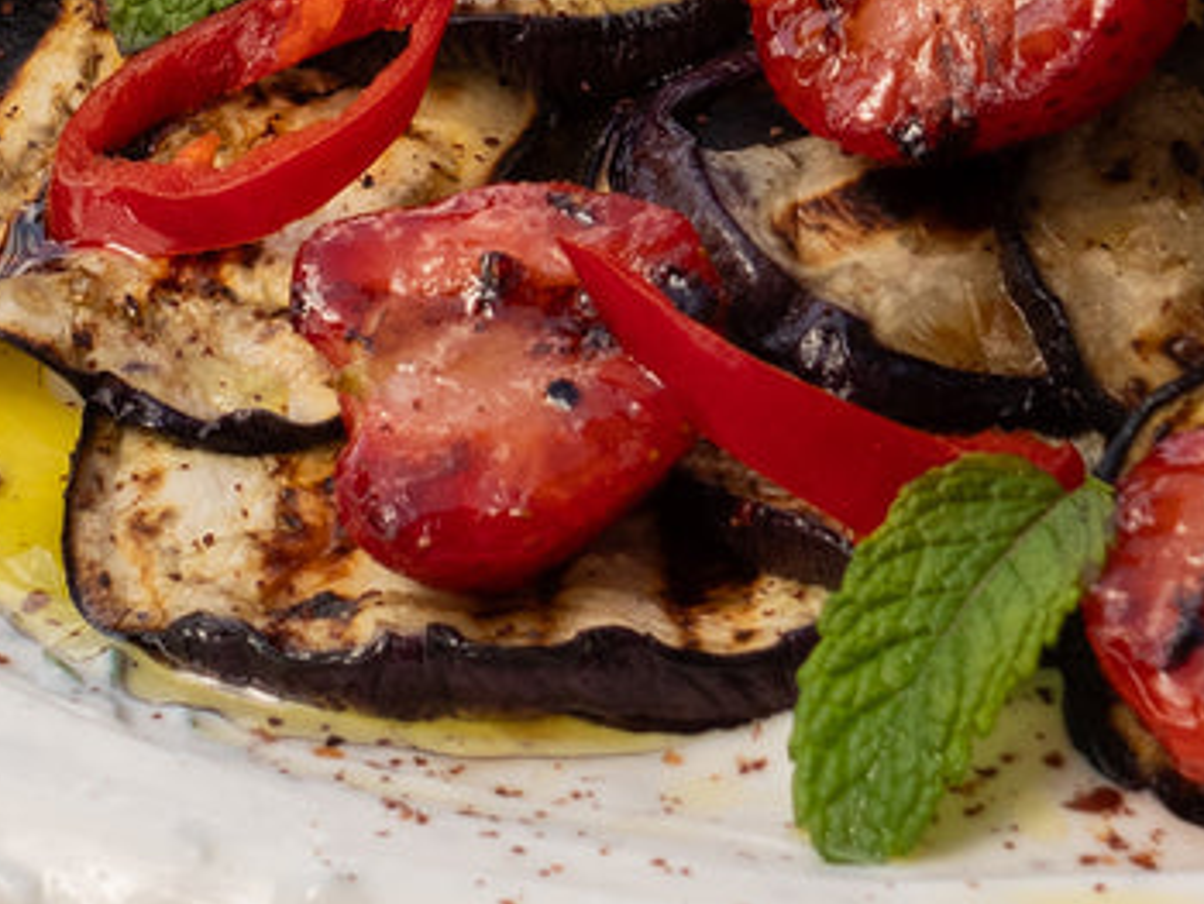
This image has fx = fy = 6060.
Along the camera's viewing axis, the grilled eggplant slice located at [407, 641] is five hundred nineteen millimetres out.
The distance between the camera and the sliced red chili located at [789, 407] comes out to five hundred twenty-six millimetres.
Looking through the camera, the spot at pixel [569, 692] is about five hundred twenty millimetres away.
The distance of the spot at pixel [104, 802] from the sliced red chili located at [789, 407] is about seventy millimetres.
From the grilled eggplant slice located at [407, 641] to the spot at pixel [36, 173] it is seventy-three millimetres.
